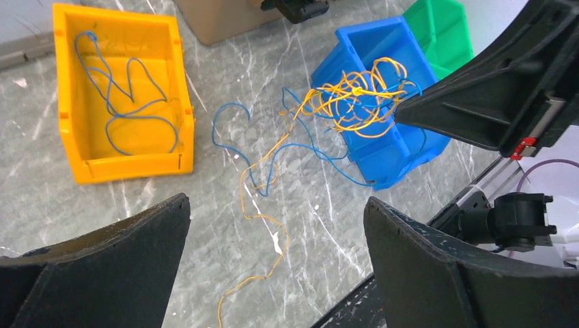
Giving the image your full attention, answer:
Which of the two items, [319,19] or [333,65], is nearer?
[333,65]

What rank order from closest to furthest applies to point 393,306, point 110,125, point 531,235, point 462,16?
point 393,306, point 110,125, point 531,235, point 462,16

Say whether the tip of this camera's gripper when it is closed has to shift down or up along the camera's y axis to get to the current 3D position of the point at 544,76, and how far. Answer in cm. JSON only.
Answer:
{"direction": "up", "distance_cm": 7.5}

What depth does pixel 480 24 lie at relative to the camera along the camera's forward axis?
2.158 ft

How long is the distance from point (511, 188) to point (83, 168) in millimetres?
822

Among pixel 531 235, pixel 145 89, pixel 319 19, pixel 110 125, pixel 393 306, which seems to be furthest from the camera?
pixel 319 19

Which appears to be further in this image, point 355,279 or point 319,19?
point 319,19

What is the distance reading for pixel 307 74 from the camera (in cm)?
51.2

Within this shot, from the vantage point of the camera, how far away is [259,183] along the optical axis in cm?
42.2

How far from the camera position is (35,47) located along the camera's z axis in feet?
1.07

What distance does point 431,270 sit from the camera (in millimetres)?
78

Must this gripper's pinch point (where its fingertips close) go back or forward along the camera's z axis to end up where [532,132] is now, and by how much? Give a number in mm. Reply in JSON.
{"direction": "forward", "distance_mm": 54}

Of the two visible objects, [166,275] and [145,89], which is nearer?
[166,275]

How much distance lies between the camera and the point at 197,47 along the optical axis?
1.432 ft

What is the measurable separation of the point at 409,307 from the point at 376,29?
1.488 feet

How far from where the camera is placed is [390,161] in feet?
1.42

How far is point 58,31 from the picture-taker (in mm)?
290

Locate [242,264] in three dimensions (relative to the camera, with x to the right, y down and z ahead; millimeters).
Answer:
(-60, 128, 384)

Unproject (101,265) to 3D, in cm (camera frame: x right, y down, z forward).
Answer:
(-5.0, 2.7, 7.8)

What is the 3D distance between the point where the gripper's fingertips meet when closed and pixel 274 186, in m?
0.28

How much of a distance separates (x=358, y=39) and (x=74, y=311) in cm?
47.6

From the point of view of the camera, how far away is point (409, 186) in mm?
545

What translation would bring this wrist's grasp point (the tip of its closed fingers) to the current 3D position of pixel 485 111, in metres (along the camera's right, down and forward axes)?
(0.154, -0.059, 0.071)

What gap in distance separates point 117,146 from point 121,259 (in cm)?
31.5

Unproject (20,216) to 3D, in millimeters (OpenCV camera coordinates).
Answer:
(-278, 53, 302)

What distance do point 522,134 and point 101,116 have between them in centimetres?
42.2

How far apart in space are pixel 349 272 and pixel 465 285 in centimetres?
41.0
